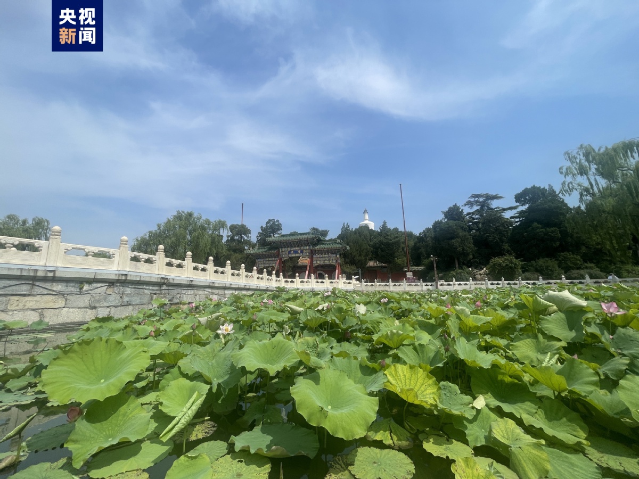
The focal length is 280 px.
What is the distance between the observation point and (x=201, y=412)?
4.23ft

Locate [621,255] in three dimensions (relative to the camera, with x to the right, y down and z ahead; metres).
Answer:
(15.59, 0.84, 14.63)

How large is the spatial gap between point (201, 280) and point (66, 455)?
9.57 m

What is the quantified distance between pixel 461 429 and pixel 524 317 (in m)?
1.20

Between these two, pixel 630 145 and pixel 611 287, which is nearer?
pixel 611 287

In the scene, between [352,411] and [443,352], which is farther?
[443,352]

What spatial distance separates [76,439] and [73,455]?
0.09 metres

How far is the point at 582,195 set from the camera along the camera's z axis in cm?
1568

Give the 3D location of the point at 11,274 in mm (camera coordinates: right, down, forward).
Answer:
(-5970, 676, 5488)

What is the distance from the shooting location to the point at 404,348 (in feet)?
4.42

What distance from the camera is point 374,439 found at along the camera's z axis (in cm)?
107

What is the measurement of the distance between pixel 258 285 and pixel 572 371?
13.4 m

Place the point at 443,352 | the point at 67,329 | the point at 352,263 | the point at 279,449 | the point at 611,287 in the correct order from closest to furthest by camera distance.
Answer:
1. the point at 279,449
2. the point at 443,352
3. the point at 611,287
4. the point at 67,329
5. the point at 352,263

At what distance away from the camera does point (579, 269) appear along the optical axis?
24000mm

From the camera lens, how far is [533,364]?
1.28 m

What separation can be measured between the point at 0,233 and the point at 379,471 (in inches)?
1452

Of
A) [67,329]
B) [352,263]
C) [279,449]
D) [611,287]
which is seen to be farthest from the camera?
[352,263]

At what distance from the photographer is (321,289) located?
18.2 m

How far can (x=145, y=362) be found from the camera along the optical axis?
1155mm

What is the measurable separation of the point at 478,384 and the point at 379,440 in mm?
474

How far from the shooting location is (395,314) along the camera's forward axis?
3109mm

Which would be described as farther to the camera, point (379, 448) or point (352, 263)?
point (352, 263)

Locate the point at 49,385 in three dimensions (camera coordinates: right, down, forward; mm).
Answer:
(-976, 527, 1024)
